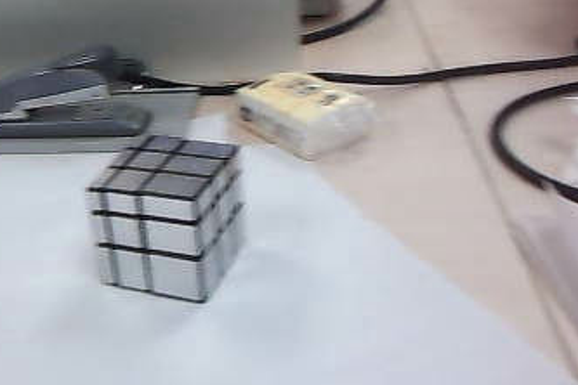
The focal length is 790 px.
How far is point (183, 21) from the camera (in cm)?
60.2
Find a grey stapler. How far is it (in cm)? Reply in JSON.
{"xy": [56, 101], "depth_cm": 55.0}
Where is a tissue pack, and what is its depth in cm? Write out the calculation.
Location: (306, 111)
Opposite edges: (252, 87), (357, 139)
Apparent size = √((357 - 252)² + (139 - 87)²) = 117 px
Real size ≈ 8.0 cm
Distance from the camera = focal length × real size / apparent size = 790 × 8.0 / 117 = 54.0 cm
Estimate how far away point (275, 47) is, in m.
0.605
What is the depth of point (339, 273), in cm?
39.1
